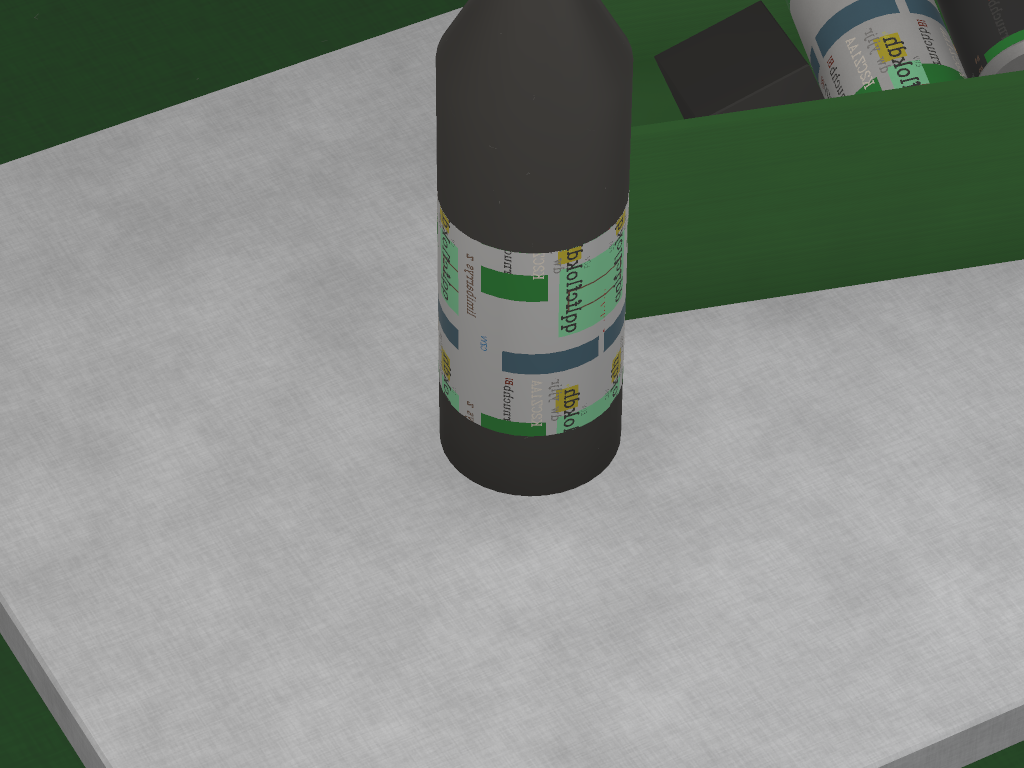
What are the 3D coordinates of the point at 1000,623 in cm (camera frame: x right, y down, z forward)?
(22.6, 11.1, 188.5)

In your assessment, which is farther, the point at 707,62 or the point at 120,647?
the point at 707,62

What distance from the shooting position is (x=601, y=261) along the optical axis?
6.095 ft

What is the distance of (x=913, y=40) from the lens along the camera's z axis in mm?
2028

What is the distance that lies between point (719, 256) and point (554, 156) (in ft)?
0.78

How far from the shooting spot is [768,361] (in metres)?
2.01

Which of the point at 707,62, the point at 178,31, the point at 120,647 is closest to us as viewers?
the point at 120,647

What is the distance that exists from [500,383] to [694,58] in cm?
27.4

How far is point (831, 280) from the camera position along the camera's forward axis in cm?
204.8

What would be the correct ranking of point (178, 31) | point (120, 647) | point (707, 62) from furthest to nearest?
point (178, 31)
point (707, 62)
point (120, 647)

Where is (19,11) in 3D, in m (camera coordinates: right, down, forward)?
(-0.388, -0.294, 3.215)

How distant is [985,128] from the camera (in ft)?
6.56

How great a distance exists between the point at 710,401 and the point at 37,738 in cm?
81.7

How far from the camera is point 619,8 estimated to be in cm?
215.0

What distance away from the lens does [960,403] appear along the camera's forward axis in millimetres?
1992

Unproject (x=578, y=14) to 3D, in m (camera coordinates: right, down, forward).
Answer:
(0.029, -0.161, 1.779)

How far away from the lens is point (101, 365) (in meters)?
2.01

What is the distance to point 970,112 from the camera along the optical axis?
1991 millimetres

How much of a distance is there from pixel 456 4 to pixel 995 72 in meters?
1.24

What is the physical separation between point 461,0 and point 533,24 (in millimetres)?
1464

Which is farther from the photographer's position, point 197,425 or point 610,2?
point 610,2

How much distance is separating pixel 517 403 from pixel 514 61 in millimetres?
195
